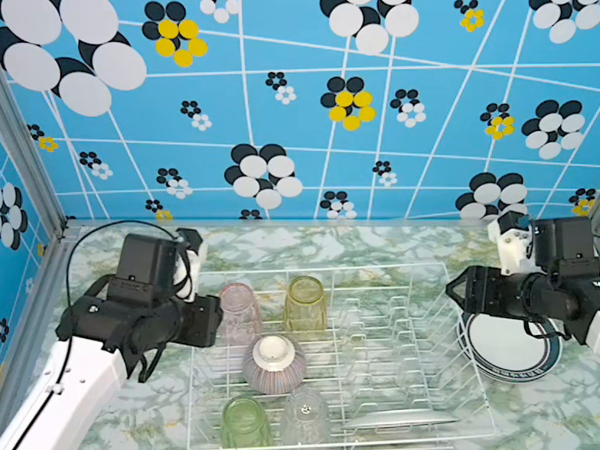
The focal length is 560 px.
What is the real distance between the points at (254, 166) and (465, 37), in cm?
46.0
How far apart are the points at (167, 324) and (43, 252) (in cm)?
71.3
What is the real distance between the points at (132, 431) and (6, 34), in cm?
69.1
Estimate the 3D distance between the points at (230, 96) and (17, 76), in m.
0.377
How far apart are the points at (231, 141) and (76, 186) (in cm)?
35.5
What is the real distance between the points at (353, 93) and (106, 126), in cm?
47.2
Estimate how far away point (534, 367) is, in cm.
96.8
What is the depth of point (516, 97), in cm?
103.3
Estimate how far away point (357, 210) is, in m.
1.248
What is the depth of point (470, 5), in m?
0.909
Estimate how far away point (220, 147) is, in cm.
111.8
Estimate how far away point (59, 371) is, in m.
0.505
